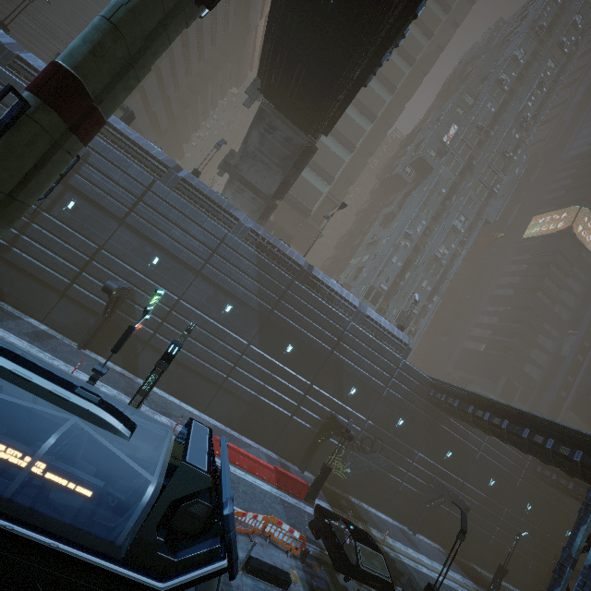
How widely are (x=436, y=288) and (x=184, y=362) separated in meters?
38.7

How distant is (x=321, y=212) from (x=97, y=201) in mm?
31603

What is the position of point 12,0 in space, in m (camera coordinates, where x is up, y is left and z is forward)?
(27.60, 26.47, 27.64)

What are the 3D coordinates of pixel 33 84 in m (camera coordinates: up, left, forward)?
(5.41, 6.71, 7.57)

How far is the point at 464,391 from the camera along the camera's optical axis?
936 inches

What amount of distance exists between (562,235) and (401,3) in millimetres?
61017

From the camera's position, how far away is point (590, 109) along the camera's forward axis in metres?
65.8

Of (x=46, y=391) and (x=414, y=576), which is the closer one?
(x=46, y=391)

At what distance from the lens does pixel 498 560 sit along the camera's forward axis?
28.6 metres

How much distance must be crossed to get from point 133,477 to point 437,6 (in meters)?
70.0

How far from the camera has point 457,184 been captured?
4647 centimetres

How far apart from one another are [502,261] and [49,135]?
71.3 meters

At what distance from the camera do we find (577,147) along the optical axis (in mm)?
62594

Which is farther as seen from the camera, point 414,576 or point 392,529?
point 392,529

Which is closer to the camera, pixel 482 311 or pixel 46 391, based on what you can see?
pixel 46 391

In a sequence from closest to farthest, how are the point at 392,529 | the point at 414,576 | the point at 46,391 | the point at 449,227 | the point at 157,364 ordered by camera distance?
1. the point at 46,391
2. the point at 157,364
3. the point at 414,576
4. the point at 392,529
5. the point at 449,227

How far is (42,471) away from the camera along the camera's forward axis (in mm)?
4273

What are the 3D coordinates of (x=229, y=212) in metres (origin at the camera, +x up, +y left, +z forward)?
(6.24, 4.98, 22.30)

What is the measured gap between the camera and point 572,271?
52188 mm

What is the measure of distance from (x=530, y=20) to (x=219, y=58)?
52.4m

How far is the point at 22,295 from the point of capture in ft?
61.3

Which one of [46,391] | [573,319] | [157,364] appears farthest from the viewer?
[573,319]

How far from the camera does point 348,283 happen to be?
4797 cm
